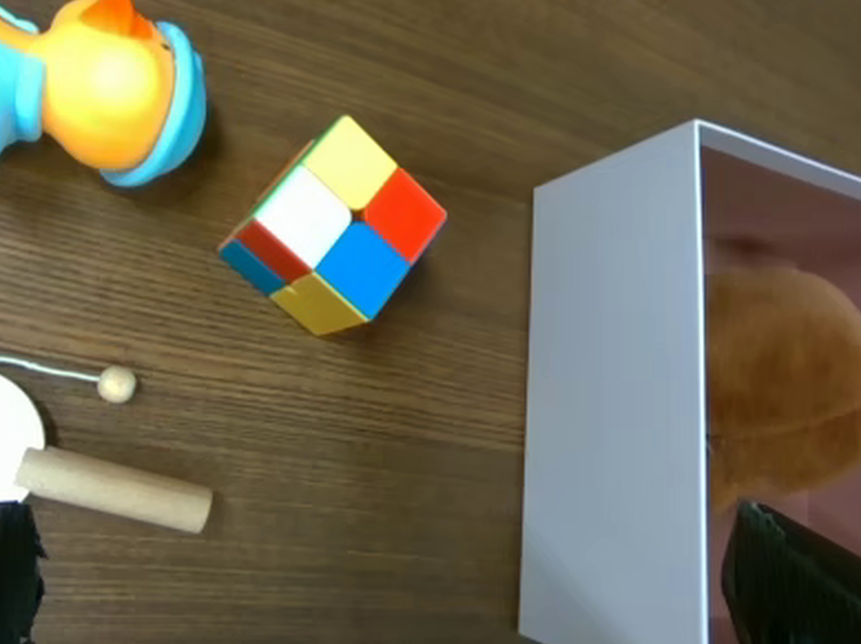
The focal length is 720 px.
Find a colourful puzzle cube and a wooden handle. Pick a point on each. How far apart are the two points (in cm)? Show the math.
Colourful puzzle cube: at (335, 235), depth ≈ 22.9 cm
Wooden handle: at (60, 474), depth ≈ 21.5 cm
Difference in the image plane ≈ 10.9 cm
Depth difference = 22.9 − 21.5 = 1.4 cm
Distance = √(difference in the image plane² + depth difference²) = √(10.9² + 1.4²) = 11.0 cm
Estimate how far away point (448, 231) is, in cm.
30.9
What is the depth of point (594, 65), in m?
0.364
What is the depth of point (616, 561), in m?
0.254
